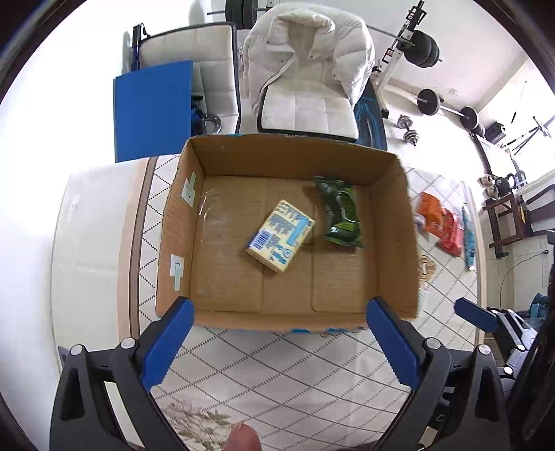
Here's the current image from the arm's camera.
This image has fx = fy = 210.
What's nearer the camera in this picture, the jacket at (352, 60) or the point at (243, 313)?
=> point at (243, 313)
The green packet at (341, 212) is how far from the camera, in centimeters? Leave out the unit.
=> 31.5
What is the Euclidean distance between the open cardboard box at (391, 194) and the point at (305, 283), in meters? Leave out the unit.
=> 0.209
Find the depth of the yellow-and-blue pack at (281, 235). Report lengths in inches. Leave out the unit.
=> 12.2
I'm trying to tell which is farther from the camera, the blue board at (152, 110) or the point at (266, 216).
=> blue board at (152, 110)
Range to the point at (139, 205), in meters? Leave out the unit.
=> 0.356
